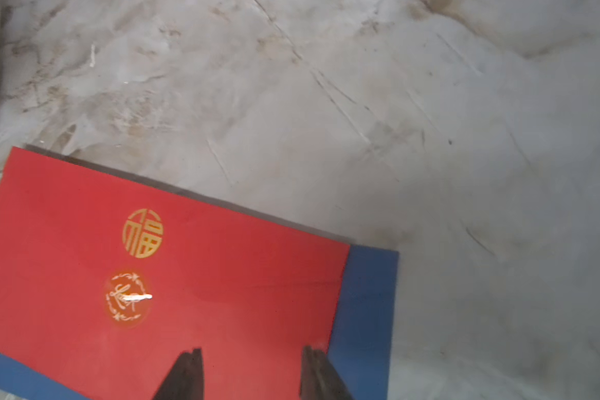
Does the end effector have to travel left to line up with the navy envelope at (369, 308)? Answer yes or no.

no

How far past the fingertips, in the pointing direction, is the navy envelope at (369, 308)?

Roughly 2.3 in ahead of the tips.

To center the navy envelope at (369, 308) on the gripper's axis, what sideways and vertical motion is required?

Move the gripper 2.2 in to the right and 1.6 in down.

